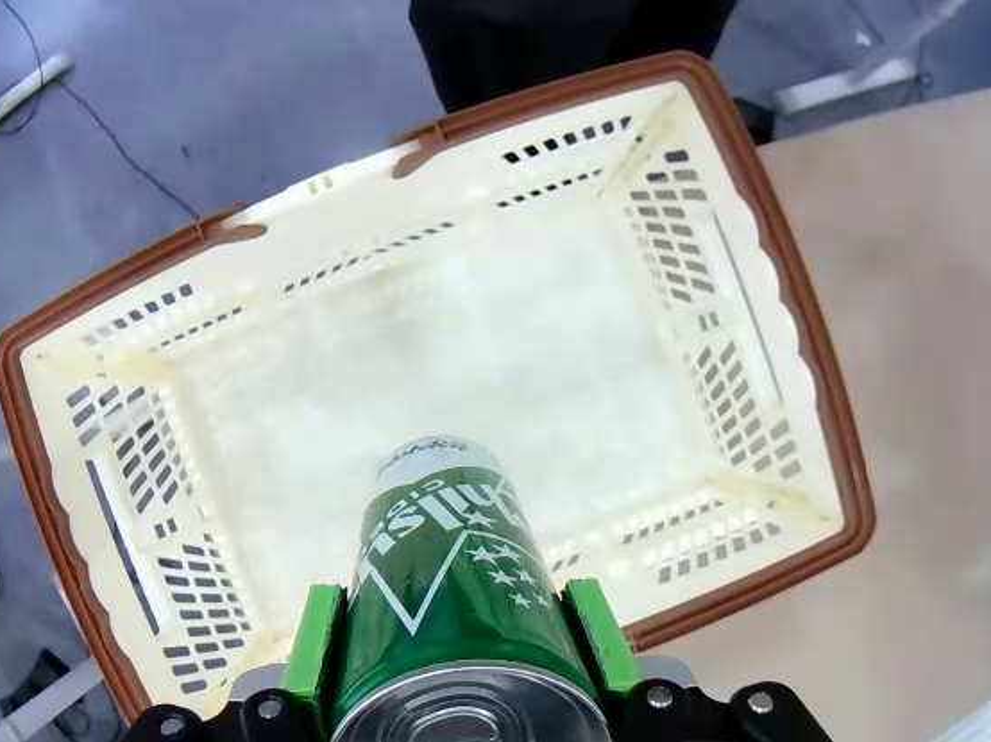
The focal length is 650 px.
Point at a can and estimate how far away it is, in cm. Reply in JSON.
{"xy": [471, 733], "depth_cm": 10.3}
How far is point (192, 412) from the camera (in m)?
0.470
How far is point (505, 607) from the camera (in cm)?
11.6
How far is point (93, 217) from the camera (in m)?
1.338
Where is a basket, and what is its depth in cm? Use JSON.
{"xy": [559, 281], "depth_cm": 46.1}
